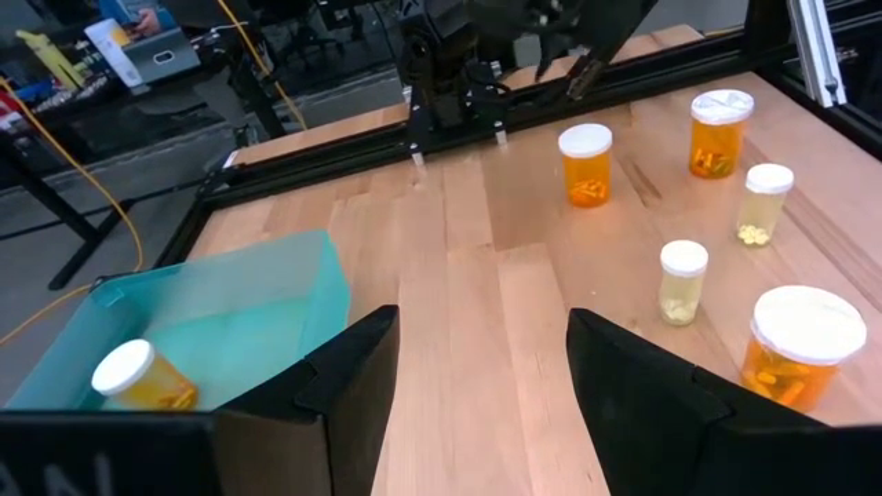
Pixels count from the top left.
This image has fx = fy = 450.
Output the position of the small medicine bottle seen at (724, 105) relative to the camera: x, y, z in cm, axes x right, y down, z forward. [23.4, -12.4, 37.1]
